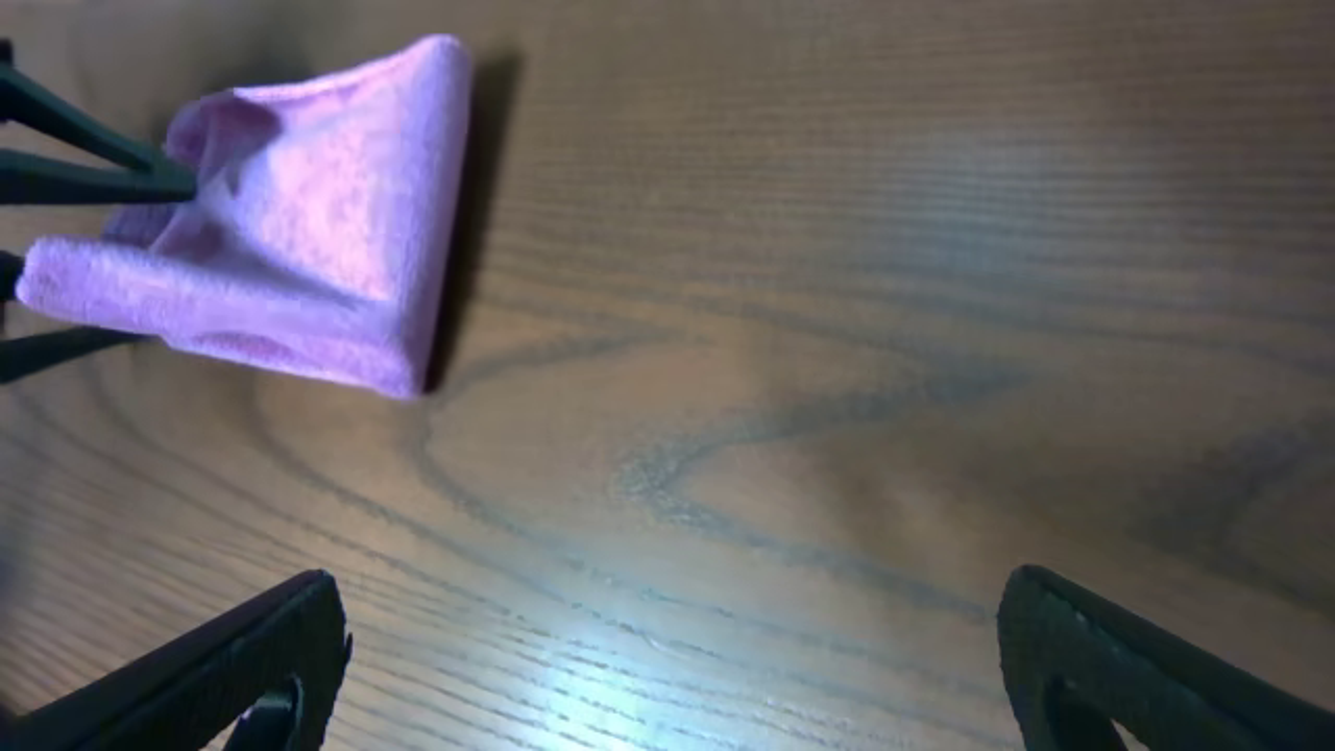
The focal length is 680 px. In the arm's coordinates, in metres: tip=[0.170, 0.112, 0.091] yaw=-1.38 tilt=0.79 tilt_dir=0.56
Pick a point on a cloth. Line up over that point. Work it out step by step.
Cloth: pixel (280, 274)
Going straight down, the gripper lands at: (792, 599)
Gap right in the image ≈ -0.176 m
Gap up in the image ≈ 0.112 m
Image right, in the arm's axes = (cos(yaw), sin(yaw)) = (cos(-1.38), sin(-1.38)) = (0.190, -0.982)
Image up, in the arm's axes = (-sin(yaw), cos(yaw)) = (0.982, 0.190)
Move = gap right × image right + gap up × image up = -0.176 × (0.190, -0.982) + 0.112 × (0.982, 0.190) = (0.077, 0.194) m
Target = tip + move = (0.170, 0.112) + (0.077, 0.194) = (0.247, 0.306) m
Distance to move = √(0.077² + 0.194²) = 0.209 m
Lined up to begin with (within 0.02 m)? 0.209 ≥ 0.02, so no
